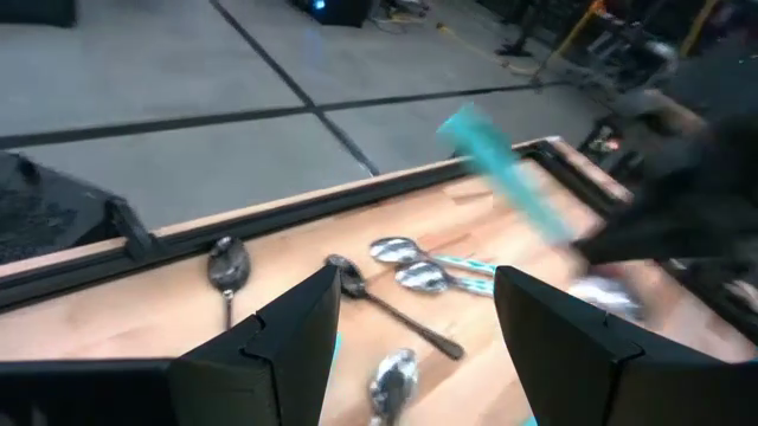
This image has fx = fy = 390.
In image coordinates, must the shiny all-silver spoon @ (393, 385) move up or down to reach the turquoise handle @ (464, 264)?

up

Tell me: which way should the gripper move sideways to avoid the turquoise handle, left or right?

left

Are the fingers to the right of the black spoon @ (353, 283)?

yep

Does a 7.5 cm forward stroke of the gripper leave the fingertips short of the shiny all-silver spoon @ (393, 385)?

yep

With respect to the picture, does the black spoon @ (353, 283) head down or up to reach the shiny all-silver spoon @ (393, 385)?

down

